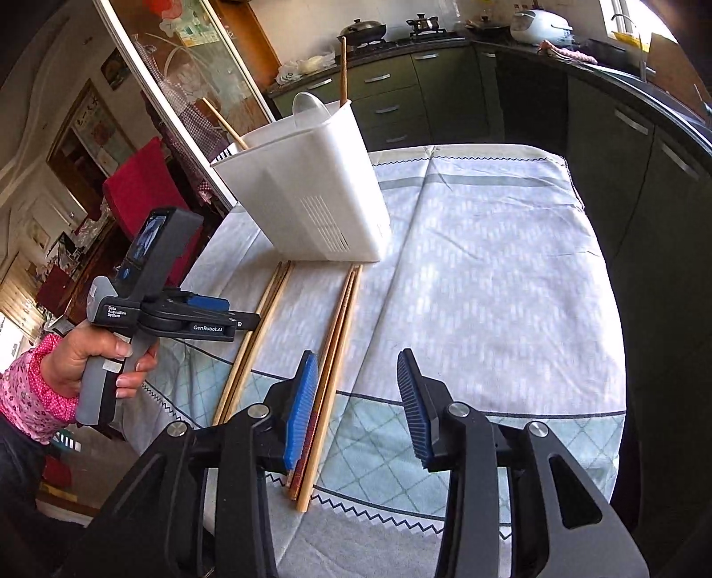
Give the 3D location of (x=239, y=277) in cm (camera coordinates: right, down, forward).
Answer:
(-16.1, -2.3, 36.3)

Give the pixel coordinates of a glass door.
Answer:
(187, 66)

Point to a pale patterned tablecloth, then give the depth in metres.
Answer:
[489,266], 0.236 metres

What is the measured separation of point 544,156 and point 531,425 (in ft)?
1.323

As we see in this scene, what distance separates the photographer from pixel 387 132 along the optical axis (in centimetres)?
153.3

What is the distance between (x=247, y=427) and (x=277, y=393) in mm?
24

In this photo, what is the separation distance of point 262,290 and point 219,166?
160mm

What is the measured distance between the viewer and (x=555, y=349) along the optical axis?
17.1 cm

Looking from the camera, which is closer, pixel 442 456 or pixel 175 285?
pixel 442 456

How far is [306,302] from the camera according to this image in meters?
0.290

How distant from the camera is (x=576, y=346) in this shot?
0.164 m

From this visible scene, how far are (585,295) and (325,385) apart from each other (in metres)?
0.247

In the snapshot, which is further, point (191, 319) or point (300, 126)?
point (191, 319)

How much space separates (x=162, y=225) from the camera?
176 millimetres

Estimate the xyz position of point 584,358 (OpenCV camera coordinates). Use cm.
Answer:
(18.4, 5.1, 15.5)

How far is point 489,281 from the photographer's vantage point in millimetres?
228

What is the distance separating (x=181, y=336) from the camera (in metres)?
0.190

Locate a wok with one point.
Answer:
[363,29]

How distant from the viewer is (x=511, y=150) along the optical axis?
1.077 ft

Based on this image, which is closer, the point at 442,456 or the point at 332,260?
the point at 442,456
